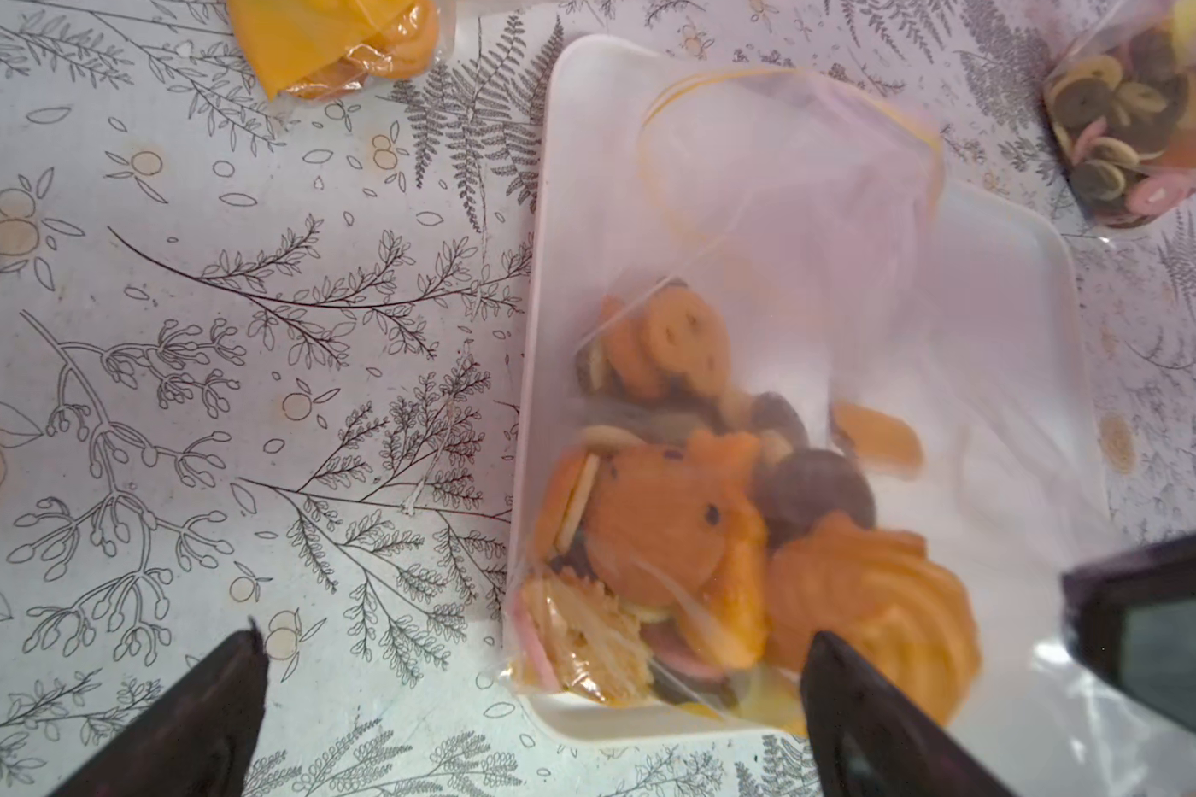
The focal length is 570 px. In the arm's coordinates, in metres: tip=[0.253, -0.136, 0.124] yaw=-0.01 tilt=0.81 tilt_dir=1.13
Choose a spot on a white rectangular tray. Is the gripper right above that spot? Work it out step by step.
White rectangular tray: at (1019, 291)
Spot straight below the gripper: (410, 568)
Gap right in the picture ≈ 0.379 m
Gap up in the picture ≈ 0.135 m
Picture right, in the arm's axes = (cos(yaw), sin(yaw)) = (cos(-0.01), sin(-0.01)) = (1.000, -0.010)
Picture up, in the arm's axes = (-sin(yaw), cos(yaw)) = (0.010, 1.000)
Move = gap right * picture right + gap up * picture up = 0.379 * (1.000, -0.010) + 0.135 * (0.010, 1.000) = (0.380, 0.131) m
New position = tip + move = (0.253, -0.136) + (0.380, 0.131) = (0.633, -0.005) m
Distance to move = sqrt(0.380^2 + 0.131^2) = 0.402 m
Lined up (within 0.02 m)? 0.402 >= 0.02, so no
